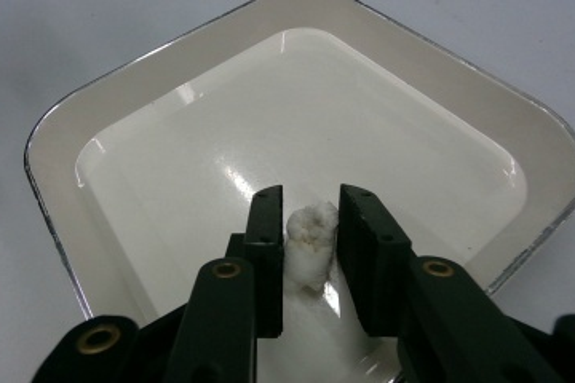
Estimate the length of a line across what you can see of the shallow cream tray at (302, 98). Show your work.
Real span ~ 17.7 cm
Opposite edges: (29, 177), (568, 128)
Span in the image = sqrt((568 - 29)**2 + (177 - 128)**2) = 541 px
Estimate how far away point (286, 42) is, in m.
0.17
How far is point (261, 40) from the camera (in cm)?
17.1
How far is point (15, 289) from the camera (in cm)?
11.6
